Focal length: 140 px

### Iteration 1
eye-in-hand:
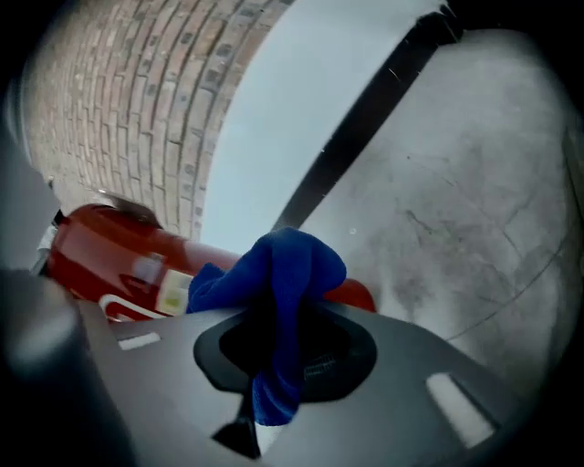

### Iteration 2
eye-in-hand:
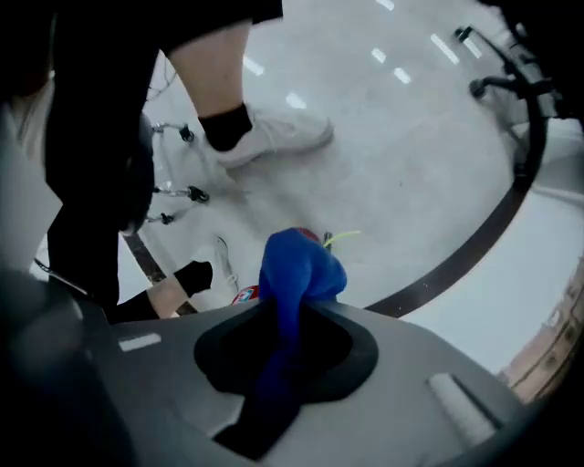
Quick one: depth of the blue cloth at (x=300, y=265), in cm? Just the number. 9.8
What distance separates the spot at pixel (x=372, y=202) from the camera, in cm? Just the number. 28.0
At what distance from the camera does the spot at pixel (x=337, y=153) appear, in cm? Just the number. 25.8
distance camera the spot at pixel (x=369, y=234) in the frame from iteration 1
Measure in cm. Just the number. 23.1
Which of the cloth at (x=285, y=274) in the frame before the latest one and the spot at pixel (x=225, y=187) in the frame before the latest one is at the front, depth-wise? cloth at (x=285, y=274) in the frame before the latest one
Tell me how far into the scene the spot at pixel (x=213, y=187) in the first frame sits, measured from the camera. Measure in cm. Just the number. 38.7
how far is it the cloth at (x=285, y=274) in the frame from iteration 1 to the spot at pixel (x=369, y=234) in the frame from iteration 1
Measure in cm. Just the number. 20.5
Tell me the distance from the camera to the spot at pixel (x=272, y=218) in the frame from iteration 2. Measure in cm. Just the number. 33.1
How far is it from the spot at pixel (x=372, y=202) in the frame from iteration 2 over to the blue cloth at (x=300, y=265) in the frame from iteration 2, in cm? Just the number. 27.0
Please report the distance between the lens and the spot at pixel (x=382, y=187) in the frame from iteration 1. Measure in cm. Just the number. 22.5
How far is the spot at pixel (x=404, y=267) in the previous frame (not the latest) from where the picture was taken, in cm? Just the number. 15.8
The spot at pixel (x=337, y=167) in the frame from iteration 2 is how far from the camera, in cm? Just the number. 26.9
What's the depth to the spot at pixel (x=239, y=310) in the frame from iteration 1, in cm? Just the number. 7.4
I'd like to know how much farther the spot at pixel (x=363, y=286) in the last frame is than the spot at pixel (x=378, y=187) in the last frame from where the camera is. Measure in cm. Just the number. 9.0
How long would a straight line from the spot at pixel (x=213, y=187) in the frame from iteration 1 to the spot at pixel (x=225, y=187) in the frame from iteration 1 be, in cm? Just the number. 4.4
